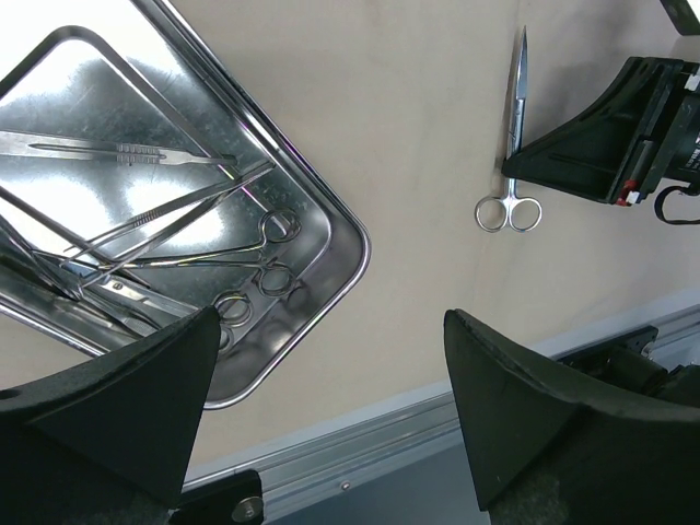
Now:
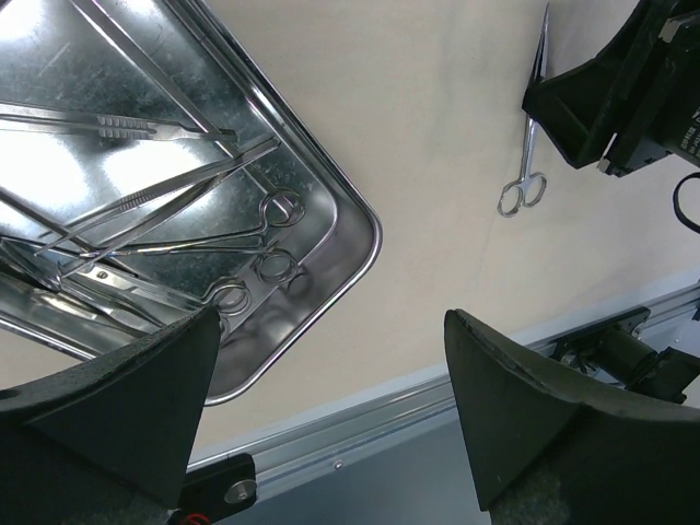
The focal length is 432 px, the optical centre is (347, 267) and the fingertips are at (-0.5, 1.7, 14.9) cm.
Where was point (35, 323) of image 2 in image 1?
[59, 324]
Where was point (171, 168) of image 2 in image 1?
[179, 188]
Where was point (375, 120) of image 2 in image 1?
[363, 145]
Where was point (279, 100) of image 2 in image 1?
[273, 128]
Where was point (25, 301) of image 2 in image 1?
[50, 307]
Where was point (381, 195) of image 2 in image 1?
[371, 212]
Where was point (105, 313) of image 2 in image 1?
[120, 322]
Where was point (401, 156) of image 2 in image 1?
[389, 178]
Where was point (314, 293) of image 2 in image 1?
[311, 305]
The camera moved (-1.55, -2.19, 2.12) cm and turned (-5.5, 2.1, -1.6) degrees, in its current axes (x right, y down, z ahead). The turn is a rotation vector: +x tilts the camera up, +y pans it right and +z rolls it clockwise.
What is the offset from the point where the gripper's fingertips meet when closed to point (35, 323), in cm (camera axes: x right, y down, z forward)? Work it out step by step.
In image 1: (59, 324)
Lens distortion: small
With the camera's turn undone = (59, 324) rotated by (5.5, -2.1, 1.6) degrees = (37, 275)
Disparity in y = 275 - 323 = -48 px
Pixels from centre = 275 - 267 = 8 px
Depth = (focal length * move down - pixels from centre * move ahead) / disparity = (432 * (-2.19) - 8 * 2.12) / (-48) = (-946.08 - 16.96) / (-48) = -963.04 / (-48) = 20.1 cm
Right of the camera ~ -14.8 cm
Down from the camera ~ 2.6 cm
Offset = (right, down, depth) - fingertips = (-14.8, 2.6, 20.1) - (-0.5, 1.7, 14.9) = (-14.3, 0.9, 5.2) cm
Would the fingertips close on that exact spot? no
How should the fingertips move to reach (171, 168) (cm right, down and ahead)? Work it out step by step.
In image 1: (179, 188)
Lens distortion: small
With the camera's turn undone = (179, 188) rotated by (5.5, -2.1, 1.6) degrees = (159, 138)
Disparity in y = 138 - 168 = -30 px
Pixels from centre = 138 - 267 = -129 px
Depth = (focal length * move down - pixels from centre * move ahead) / disparity = (432 * (-2.19) - (-129) * 2.12) / (-30) = (-946.08 - (-273.48)) / (-30) = -672.6 / (-30) = 22.4 cm
Right of the camera = (x - centre x) * depth / focal length = (171 - 347) * 22.4 / 432 = -9.1 cm
Down from the camera = (y - centre y) * depth / focal length = (168 - 267) * 22.4 / 432 = -5.1 cm
Offset = (right, down, depth) - fingertips = (-9.1, -5.1, 22.4) - (-0.5, 1.7, 14.9) = (-8.6, -6.8, 7.5) cm
Would the fingertips close on that exact spot? no
